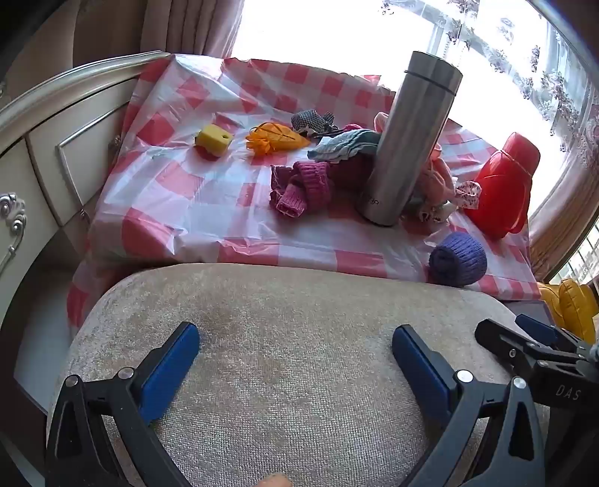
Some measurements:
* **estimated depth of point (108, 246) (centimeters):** 18.9
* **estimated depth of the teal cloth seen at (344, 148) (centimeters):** 25.2
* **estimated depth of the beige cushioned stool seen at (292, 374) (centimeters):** 9.7
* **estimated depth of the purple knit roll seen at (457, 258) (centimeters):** 20.1
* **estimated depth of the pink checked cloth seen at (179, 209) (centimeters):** 23.5
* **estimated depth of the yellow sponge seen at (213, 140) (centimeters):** 30.7
